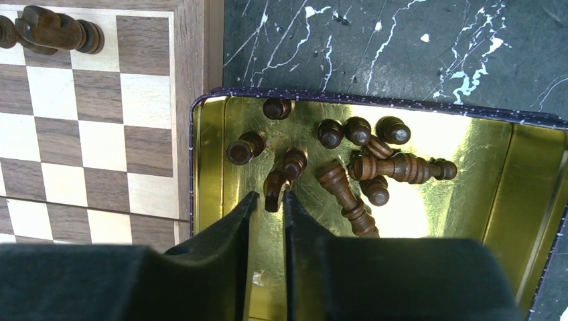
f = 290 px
[INFO] end effector to the dark pawn seen at x=245, y=148 axial: 2.3 cm
[INFO] gripper lateral delta to the dark pawn seen at x=245, y=148: left 1.3 cm
[INFO] the checkered wooden board seen at x=89, y=182 lateral offset: left 11.8 cm
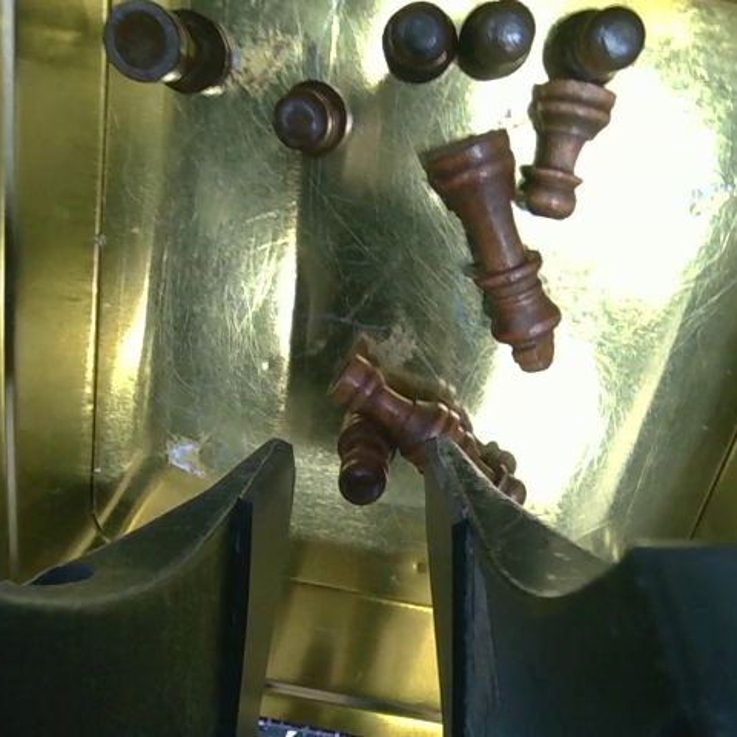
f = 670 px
[INFO] end effector to the small dark pawn seen at x=423, y=46 axial: 3.9 cm
[INFO] gripper lateral delta to the small dark pawn seen at x=423, y=46: right 1.4 cm
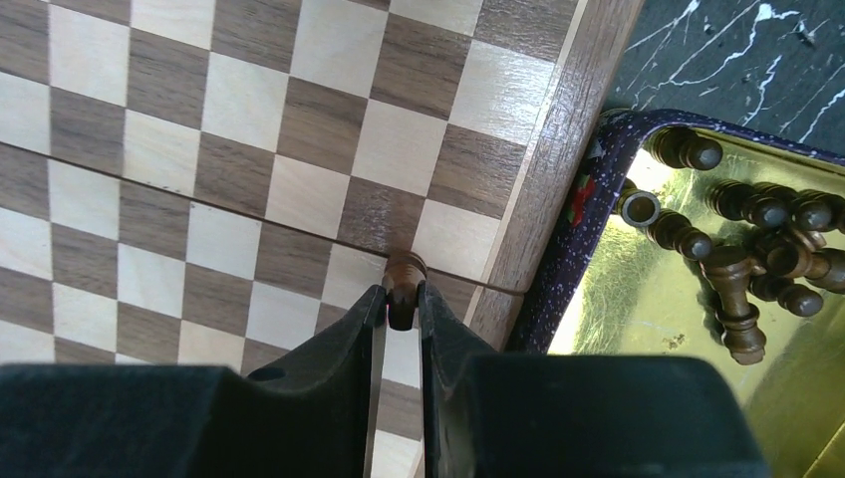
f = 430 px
[INFO] end effector to the small dark pawn seen at x=682, y=149 axial: 4.4 cm
[INFO] gripper lateral delta to the small dark pawn seen at x=682, y=149: right 10.4 cm
